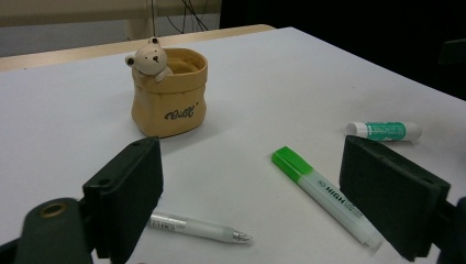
the green cap width estimate (inches): 1.0
the green cap at 287,160 / the tan bear-faced pouch at 168,102 distance (inches): 5.3
the green cap size along longest axis (inches): 1.4
camera range to the green cap (inches): 9.8
